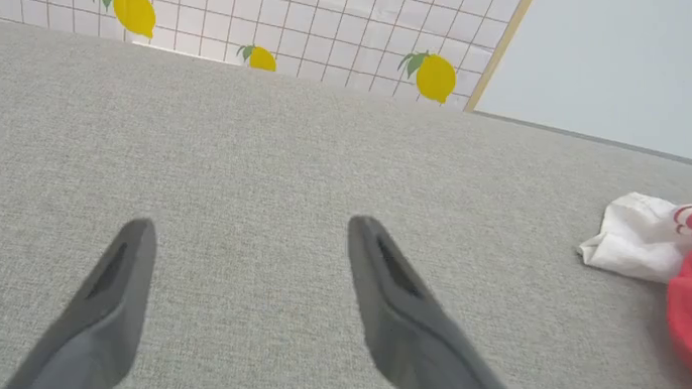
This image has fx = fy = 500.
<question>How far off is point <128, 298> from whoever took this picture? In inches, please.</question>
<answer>3.2 inches.</answer>
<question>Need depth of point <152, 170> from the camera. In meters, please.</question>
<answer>0.274 meters.</answer>
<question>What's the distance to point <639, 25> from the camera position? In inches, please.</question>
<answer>47.4 inches.</answer>
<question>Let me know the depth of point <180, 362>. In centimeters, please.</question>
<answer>19.4 centimeters.</answer>
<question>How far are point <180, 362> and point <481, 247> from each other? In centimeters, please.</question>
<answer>19.5 centimeters.</answer>
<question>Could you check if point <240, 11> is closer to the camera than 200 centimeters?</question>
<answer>Yes.</answer>
